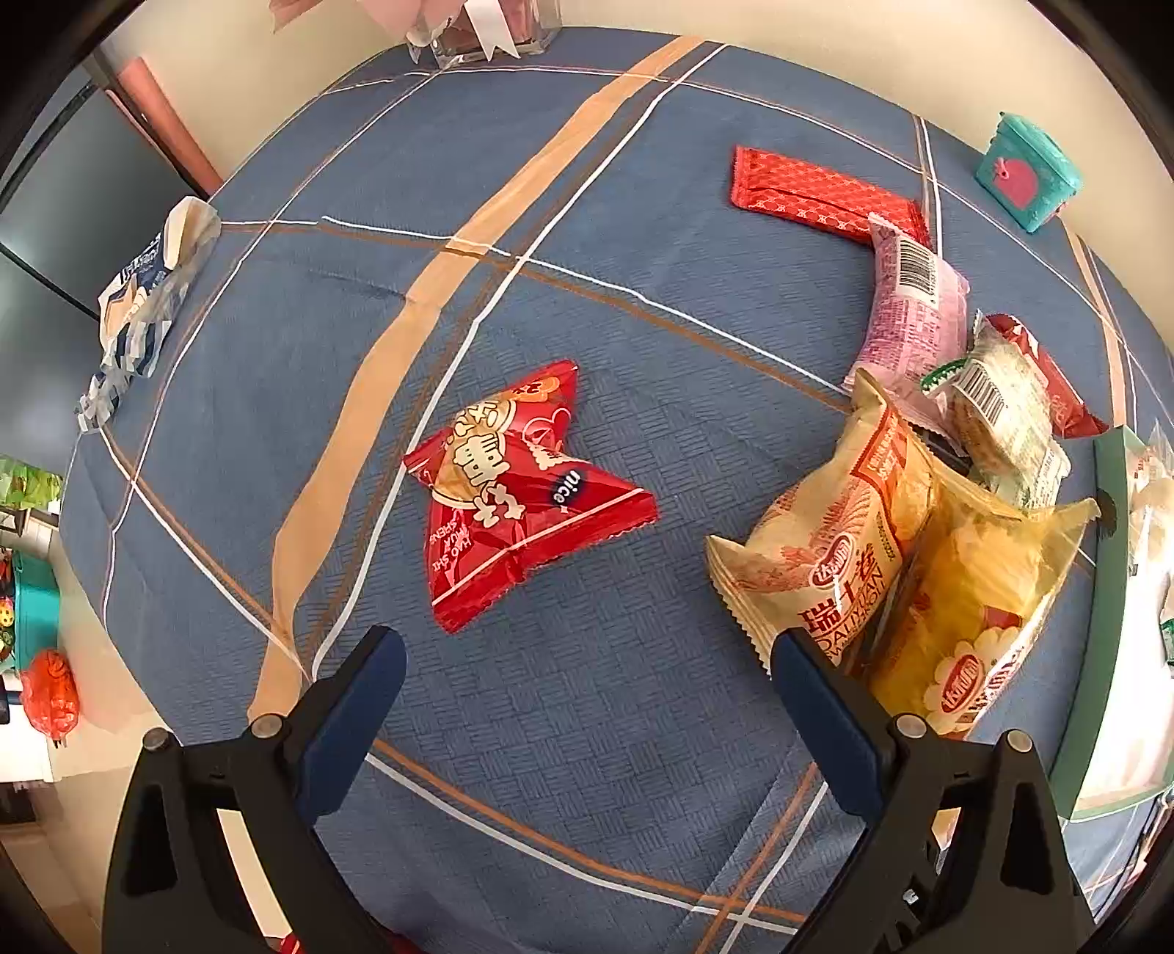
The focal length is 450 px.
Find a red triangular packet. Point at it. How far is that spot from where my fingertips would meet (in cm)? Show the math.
Where the fingertips would meet: pixel (584, 621), depth ≈ 13.1 cm
Red triangular packet: pixel (514, 492), depth ≈ 12.2 cm
Forward = object depth - fingertip depth = 12.2 - 13.1 = -0.9 cm
Right of the fingertips ≈ -1.9 cm
Down from the fingertips ≈ -3.8 cm
Straight-line distance = sqrt(forward^2 + right^2 + down^2) = sqrt((-0.9)^2 + (-1.9)^2 + (-3.8)^2) = 4.3 cm
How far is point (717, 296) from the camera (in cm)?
17.5
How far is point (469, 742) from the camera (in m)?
0.14
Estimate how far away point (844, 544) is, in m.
0.11
